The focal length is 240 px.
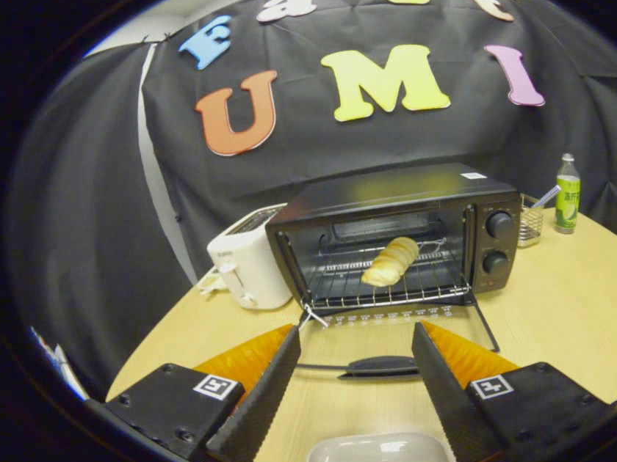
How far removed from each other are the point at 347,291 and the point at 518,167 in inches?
26.87

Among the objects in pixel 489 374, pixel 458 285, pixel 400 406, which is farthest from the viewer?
pixel 458 285

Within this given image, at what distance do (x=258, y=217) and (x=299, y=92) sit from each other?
46.8 centimetres

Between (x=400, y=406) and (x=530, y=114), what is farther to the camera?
(x=530, y=114)

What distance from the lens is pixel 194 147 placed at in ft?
2.374

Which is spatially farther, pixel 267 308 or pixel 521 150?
pixel 521 150

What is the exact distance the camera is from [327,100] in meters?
0.595

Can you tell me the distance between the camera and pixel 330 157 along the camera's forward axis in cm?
64.4

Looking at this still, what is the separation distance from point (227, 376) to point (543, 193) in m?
0.924

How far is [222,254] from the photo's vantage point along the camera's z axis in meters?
0.372

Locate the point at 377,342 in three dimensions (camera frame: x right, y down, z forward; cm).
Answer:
(8.4, 16.9, 26.9)

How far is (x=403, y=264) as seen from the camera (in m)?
0.294

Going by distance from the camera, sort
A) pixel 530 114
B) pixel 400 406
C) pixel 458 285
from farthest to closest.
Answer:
pixel 530 114, pixel 458 285, pixel 400 406

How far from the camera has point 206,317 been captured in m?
0.431

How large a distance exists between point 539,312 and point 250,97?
932 mm

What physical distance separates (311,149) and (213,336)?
59.2 cm

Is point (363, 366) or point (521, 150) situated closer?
point (363, 366)

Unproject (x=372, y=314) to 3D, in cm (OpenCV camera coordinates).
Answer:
(9.1, 14.5, 32.8)

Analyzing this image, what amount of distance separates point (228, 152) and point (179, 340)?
62.8cm

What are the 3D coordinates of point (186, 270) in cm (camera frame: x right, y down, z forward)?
(-50.9, 17.4, 85.7)

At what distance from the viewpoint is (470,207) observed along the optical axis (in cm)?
22.2

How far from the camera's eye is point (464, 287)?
10.35 inches

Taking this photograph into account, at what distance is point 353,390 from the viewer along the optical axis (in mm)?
205
